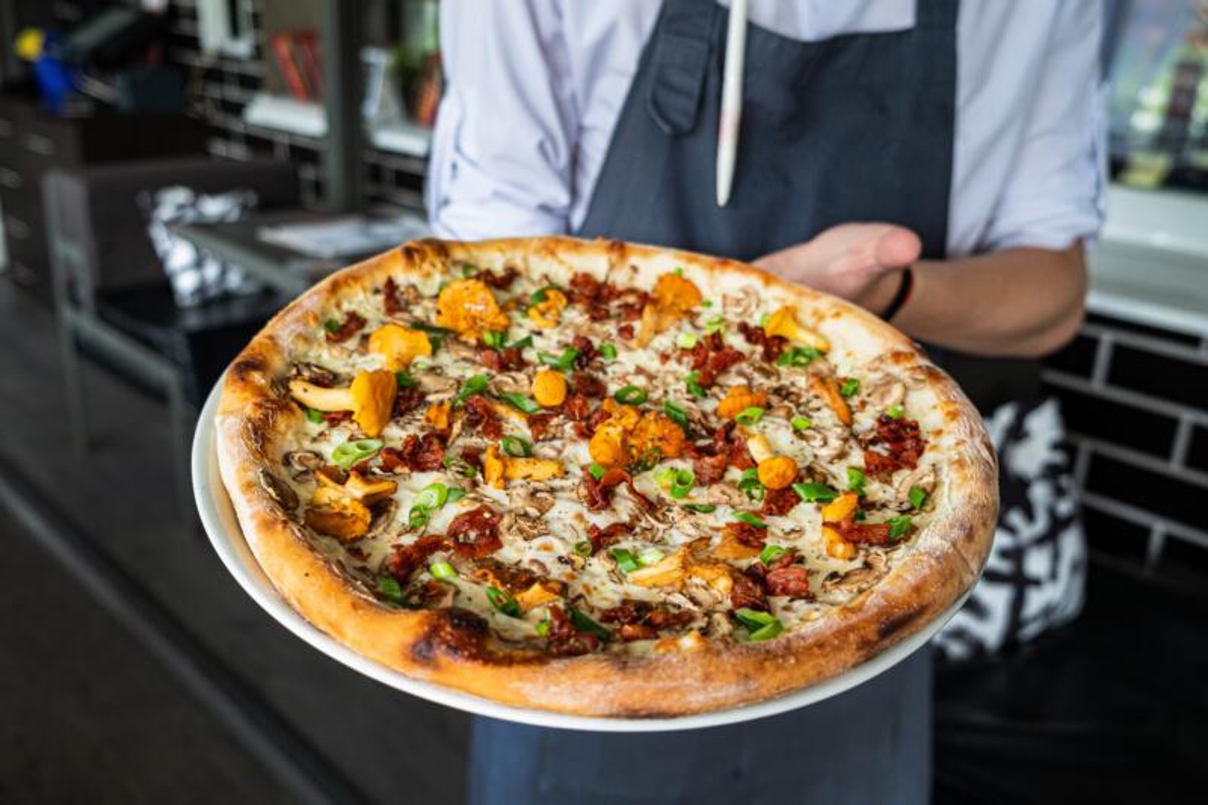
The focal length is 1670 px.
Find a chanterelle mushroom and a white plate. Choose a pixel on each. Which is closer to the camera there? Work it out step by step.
Chanterelle mushroom: at (354, 397), depth ≈ 72.3 cm
White plate: at (446, 695), depth ≈ 59.4 cm
Comparison: 59.4 < 72.3
Answer: white plate
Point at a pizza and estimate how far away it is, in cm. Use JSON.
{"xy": [603, 473], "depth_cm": 71.6}
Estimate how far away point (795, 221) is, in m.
0.89
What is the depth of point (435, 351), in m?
0.80
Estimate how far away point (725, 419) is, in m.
0.77
